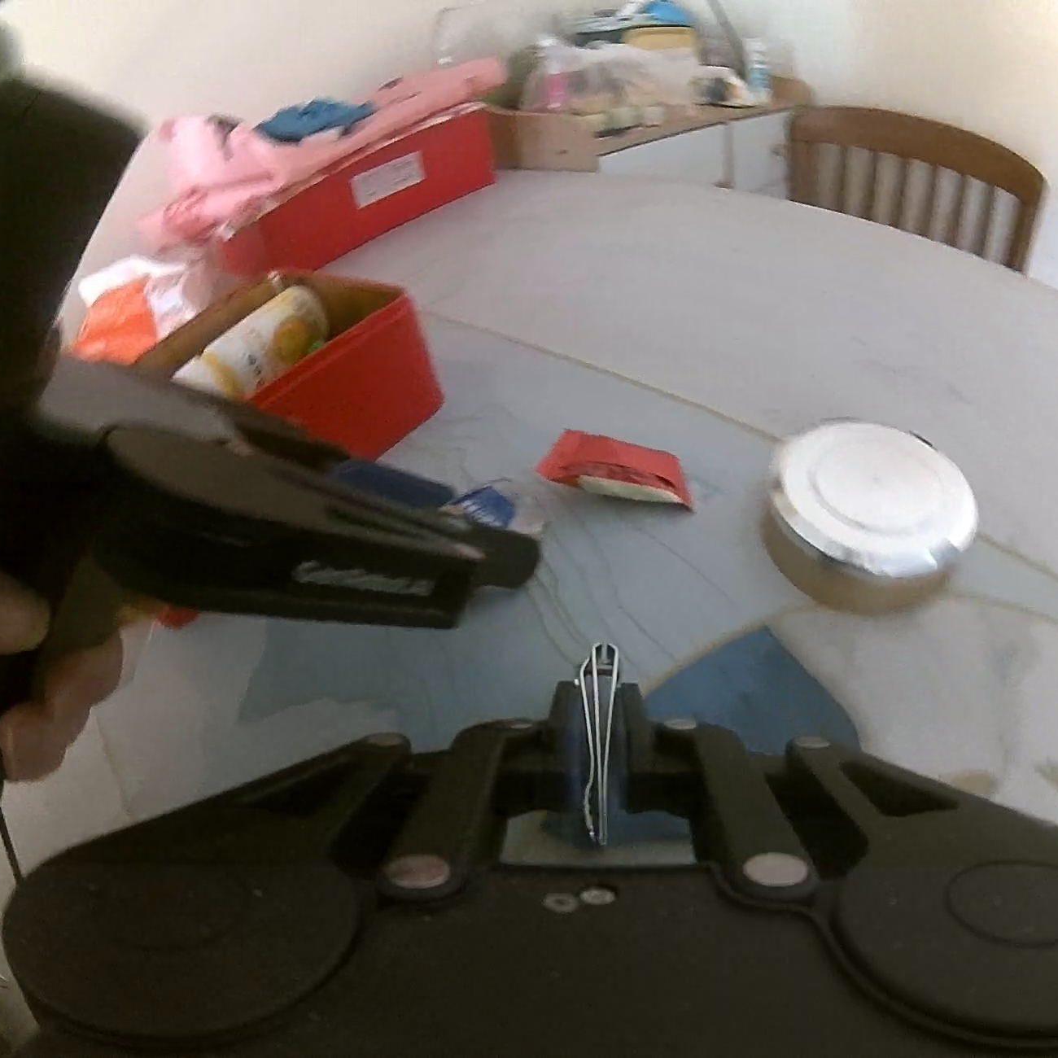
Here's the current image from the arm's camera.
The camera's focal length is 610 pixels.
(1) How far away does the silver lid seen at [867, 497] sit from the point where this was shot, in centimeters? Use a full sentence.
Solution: The range from the camera to the silver lid seen at [867, 497] is 19.0 centimeters.
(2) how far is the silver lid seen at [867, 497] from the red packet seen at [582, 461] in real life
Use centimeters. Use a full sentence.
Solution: The real-world distance between the red packet seen at [582, 461] and the silver lid seen at [867, 497] is approximately 10.4 centimeters.
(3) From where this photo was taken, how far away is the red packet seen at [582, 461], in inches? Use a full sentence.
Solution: The camera sees the red packet seen at [582, 461] at a depth of 8.9 inches.
